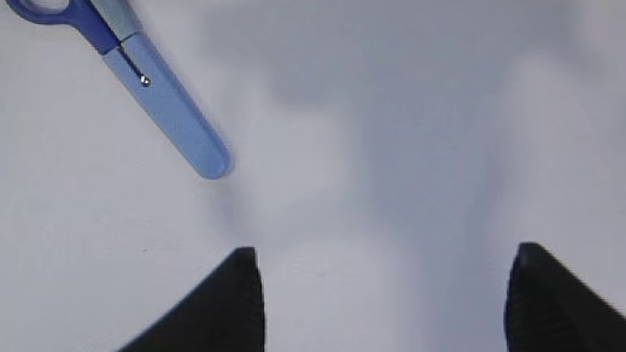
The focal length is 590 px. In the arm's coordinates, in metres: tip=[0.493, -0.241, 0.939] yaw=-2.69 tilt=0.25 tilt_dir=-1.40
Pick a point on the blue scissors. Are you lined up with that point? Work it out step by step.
Blue scissors: at (115, 39)
Spot straight below the gripper: (353, 134)
Gap right in the image ~ -0.099 m
Gap up in the image ~ 0.041 m
Image right, in the arm's axes = (cos(yaw), sin(yaw)) = (cos(-2.69), sin(-2.69)) = (-0.900, -0.436)
Image up, in the arm's axes = (-sin(yaw), cos(yaw)) = (0.436, -0.900)
Move = gap right * image right + gap up * image up = -0.099 * (-0.900, -0.436) + 0.041 * (0.436, -0.900) = (0.107, 0.006) m
Target = tip + move = (0.493, -0.241) + (0.107, 0.006) = (0.600, -0.235) m
Length of the move = sqrt(0.107**2 + 0.006**2) = 0.107 m
Lined up (within 0.02 m)? 0.107 >= 0.02, so no
